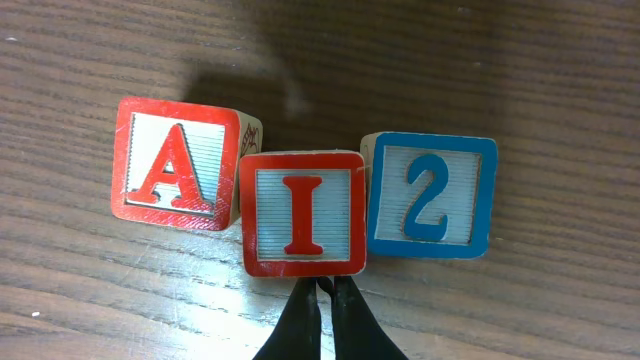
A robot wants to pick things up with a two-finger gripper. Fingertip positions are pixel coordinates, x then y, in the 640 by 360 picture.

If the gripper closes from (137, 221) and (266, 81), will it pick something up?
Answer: Yes

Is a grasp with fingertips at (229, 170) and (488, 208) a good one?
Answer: No

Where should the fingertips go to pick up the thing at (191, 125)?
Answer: [[293, 284], [314, 109]]

